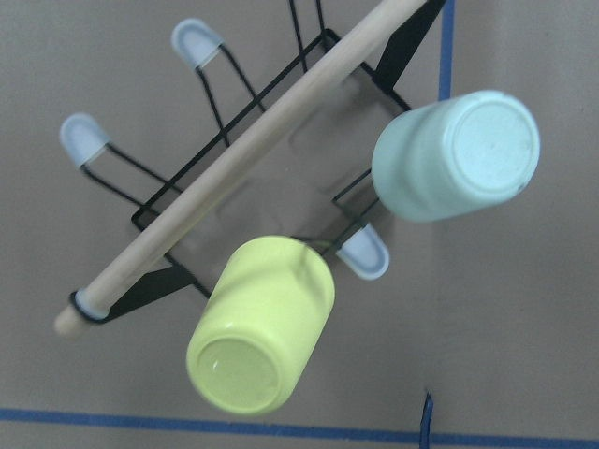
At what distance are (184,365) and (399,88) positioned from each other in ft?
0.989

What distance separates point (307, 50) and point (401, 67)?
0.300 feet

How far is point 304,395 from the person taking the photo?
1.221 ft

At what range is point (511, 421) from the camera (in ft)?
1.220

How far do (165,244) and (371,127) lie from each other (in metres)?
0.229

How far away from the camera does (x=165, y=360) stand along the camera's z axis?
1.222 ft

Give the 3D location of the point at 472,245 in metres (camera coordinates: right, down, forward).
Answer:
(0.148, 0.016, 0.375)

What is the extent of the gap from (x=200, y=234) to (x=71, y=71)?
0.592ft

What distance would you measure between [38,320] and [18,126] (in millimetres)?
168

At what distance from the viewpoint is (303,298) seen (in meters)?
0.247

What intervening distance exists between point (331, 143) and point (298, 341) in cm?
20.0

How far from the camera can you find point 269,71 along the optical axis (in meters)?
0.376

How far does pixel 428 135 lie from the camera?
0.234 meters

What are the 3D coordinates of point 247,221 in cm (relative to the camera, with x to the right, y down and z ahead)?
(-4.5, -0.5, 37.2)

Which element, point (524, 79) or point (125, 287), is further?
point (524, 79)

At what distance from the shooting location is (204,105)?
374 mm

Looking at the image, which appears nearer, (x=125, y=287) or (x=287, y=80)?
(x=125, y=287)

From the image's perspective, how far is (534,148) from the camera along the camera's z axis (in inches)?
8.85

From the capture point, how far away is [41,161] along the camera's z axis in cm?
37.4

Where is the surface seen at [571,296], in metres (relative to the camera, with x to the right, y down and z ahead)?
(0.234, 0.059, 0.374)

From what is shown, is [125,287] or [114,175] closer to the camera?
[125,287]
